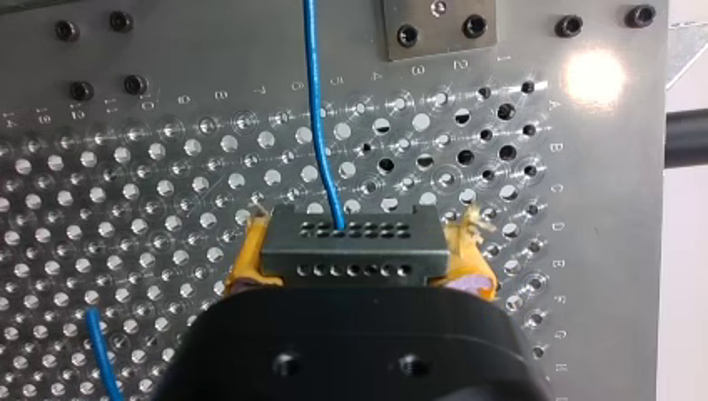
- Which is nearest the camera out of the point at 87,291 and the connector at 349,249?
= connector at 349,249
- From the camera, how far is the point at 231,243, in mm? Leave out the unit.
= 277
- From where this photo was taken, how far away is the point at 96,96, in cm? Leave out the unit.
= 26
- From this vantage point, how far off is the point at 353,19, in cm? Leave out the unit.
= 24
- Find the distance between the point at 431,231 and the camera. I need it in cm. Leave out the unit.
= 12
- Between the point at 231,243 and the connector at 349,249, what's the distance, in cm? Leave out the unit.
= 18
